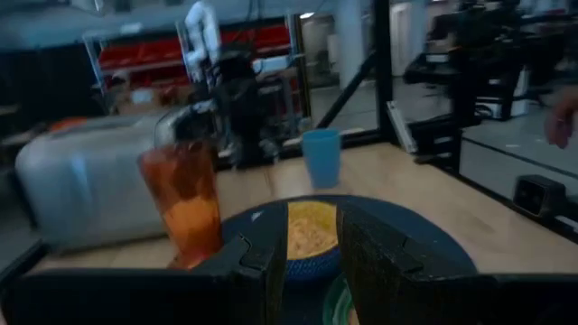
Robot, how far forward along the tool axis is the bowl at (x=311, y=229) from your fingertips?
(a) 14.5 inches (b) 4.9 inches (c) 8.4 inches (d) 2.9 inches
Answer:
c
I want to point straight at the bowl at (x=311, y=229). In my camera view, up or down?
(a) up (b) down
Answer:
b
